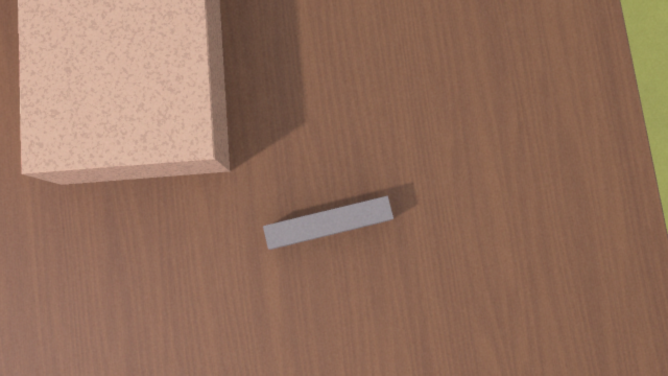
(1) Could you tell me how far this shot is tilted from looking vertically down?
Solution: 7 degrees
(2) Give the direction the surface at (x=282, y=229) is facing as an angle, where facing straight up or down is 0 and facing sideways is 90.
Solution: 0 degrees
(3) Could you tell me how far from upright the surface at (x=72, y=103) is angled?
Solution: 90 degrees
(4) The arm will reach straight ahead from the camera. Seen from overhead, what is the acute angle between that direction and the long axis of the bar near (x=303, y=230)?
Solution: 74 degrees
